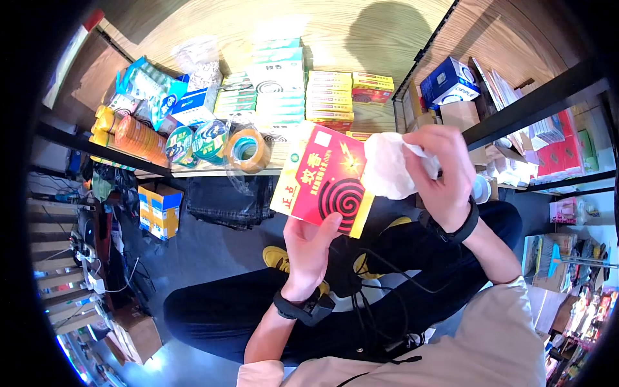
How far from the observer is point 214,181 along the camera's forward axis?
71.2 cm

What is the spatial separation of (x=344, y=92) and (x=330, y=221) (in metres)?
0.430

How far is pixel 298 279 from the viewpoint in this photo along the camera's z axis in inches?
10.56

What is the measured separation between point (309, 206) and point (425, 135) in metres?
0.171

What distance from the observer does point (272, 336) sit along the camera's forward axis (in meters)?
0.284

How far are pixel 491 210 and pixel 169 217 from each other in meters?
1.068

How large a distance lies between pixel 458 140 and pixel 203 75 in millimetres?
622

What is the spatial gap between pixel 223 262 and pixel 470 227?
84.0 centimetres

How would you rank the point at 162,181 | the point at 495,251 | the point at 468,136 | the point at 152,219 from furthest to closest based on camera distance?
the point at 162,181, the point at 152,219, the point at 468,136, the point at 495,251

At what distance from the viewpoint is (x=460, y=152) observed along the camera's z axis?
164mm

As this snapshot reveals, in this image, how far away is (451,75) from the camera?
1.294 feet

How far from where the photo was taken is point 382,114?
0.656 m

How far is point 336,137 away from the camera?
0.267 metres

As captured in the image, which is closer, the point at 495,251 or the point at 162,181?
the point at 495,251

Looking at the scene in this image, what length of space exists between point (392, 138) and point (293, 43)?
376 mm

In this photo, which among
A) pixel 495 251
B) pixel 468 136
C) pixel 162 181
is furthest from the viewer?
pixel 162 181

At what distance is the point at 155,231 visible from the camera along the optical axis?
62.8 centimetres

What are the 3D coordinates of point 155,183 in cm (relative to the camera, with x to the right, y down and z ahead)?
(-86.5, -9.3, 70.0)

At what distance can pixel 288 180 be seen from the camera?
26.2 centimetres

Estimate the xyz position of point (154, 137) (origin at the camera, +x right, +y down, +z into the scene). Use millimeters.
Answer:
(-667, -245, 502)

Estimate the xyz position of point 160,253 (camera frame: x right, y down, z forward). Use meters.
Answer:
(-0.853, 0.257, 0.701)

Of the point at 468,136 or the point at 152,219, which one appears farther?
the point at 152,219
